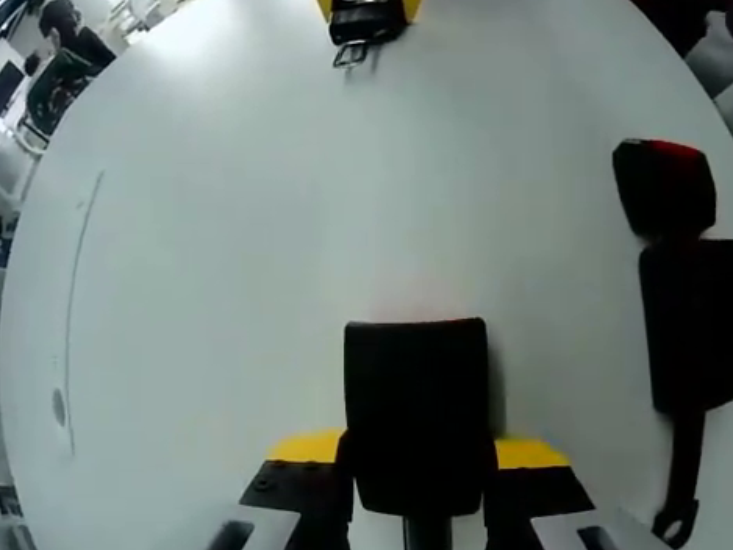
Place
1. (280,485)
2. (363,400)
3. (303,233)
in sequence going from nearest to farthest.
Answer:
(280,485) → (363,400) → (303,233)

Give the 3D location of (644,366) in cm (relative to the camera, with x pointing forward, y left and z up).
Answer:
(10.6, -12.3, -4.2)

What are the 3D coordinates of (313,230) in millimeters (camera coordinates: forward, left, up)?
(165, 27, 22)

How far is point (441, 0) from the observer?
19.7 centimetres

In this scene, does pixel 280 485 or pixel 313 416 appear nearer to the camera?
pixel 280 485

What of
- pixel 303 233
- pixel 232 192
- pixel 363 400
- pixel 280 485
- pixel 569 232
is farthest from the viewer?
pixel 232 192

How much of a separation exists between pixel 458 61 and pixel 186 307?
0.223 meters

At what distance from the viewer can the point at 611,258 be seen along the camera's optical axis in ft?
0.401

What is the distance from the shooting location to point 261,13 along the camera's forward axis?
261 mm

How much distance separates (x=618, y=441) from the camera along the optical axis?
0.101 m

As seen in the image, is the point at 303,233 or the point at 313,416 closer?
the point at 313,416

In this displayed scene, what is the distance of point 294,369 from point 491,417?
0.091 metres

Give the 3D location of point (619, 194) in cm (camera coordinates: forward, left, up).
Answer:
(12.1, -11.9, 4.0)

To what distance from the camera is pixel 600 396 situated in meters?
0.110

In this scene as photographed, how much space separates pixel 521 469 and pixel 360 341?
0.065 metres

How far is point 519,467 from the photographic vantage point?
0.071 meters

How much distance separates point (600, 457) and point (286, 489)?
0.424 ft

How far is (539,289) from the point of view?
12.9 cm

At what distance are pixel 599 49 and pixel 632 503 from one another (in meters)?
0.285

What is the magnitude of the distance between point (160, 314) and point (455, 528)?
0.203 meters

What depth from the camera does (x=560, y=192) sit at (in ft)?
0.447

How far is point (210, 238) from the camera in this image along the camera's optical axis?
0.602 feet

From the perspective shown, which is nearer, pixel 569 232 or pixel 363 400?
pixel 363 400
